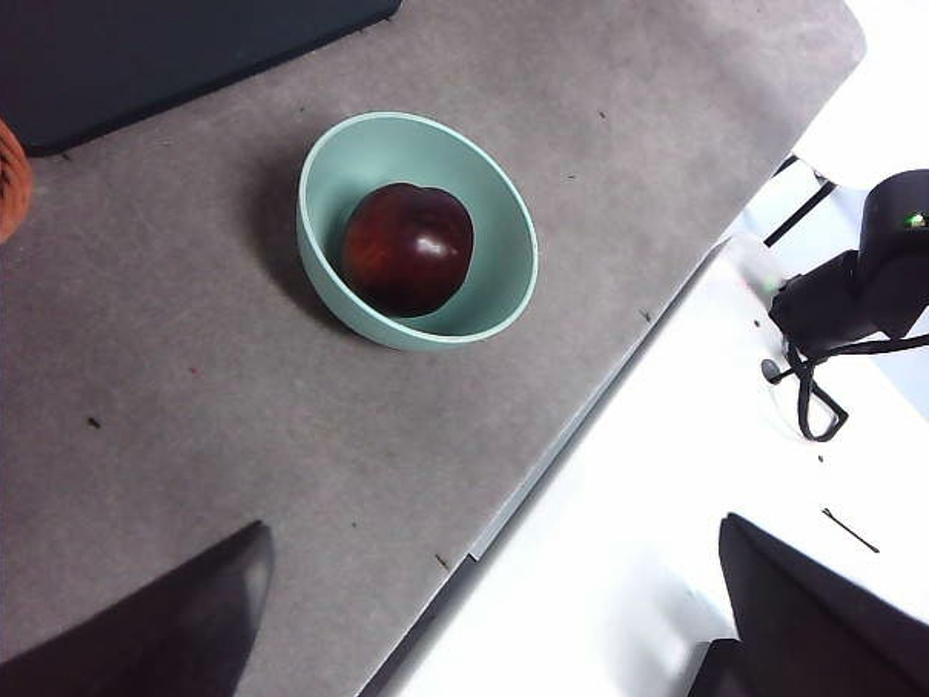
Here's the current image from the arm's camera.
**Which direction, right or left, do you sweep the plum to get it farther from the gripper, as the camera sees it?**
left

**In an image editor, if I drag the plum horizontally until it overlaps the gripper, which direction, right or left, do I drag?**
right

